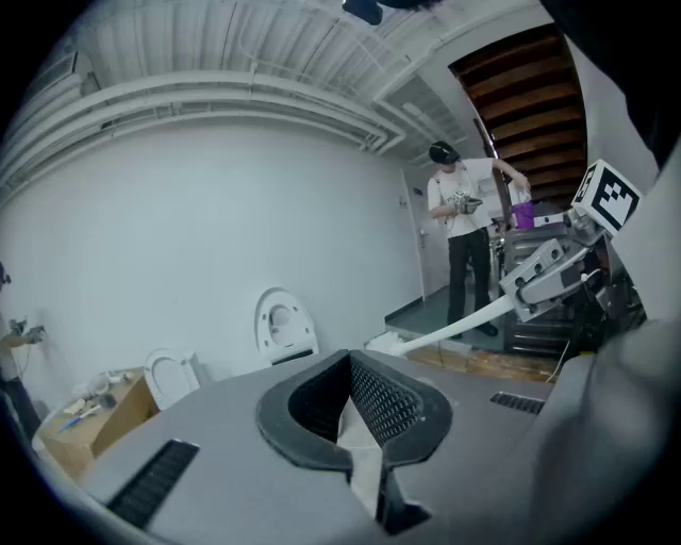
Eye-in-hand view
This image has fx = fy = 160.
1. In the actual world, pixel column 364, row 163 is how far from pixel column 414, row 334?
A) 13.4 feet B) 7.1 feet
B
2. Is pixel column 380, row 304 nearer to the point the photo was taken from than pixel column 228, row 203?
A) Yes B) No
B
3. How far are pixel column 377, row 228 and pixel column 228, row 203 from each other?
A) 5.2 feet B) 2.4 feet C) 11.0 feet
A
